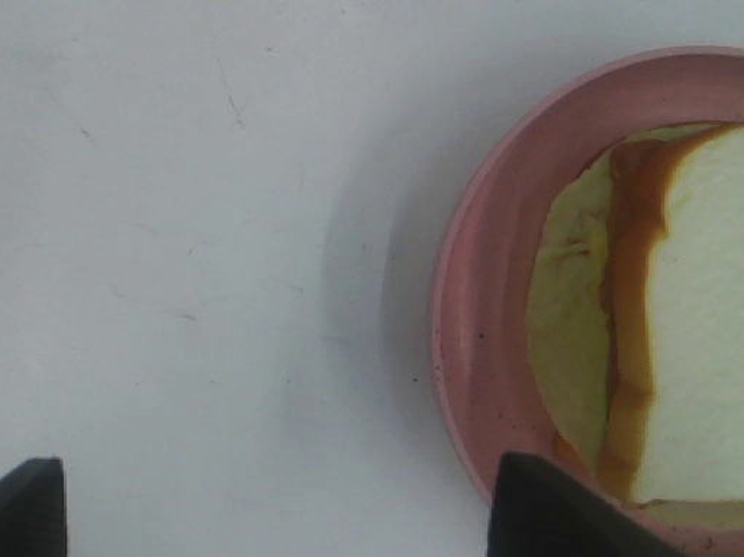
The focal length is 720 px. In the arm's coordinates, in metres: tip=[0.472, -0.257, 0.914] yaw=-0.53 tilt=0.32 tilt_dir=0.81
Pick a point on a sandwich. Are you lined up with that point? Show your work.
Sandwich: at (672, 305)
Where the gripper would land: (238, 376)
Error right in the image ≈ 0.142 m
Error up in the image ≈ 0.030 m
Image right, in the arm's axes = (cos(yaw), sin(yaw)) = (cos(-0.53), sin(-0.53)) = (0.863, -0.506)
Image up, in the arm's axes = (-sin(yaw), cos(yaw)) = (0.506, 0.863)
Move = error right × image right + error up × image up = 0.142 × (0.863, -0.506) + 0.030 × (0.506, 0.863) = (0.138, -0.046) m
Target = tip + move = (0.472, -0.257) + (0.138, -0.046) = (0.610, -0.303) m
Distance to move = √(0.138² + (-0.046)²) = 0.145 m
Lined up (within 0.02 m)? 0.145 ≥ 0.02, so no
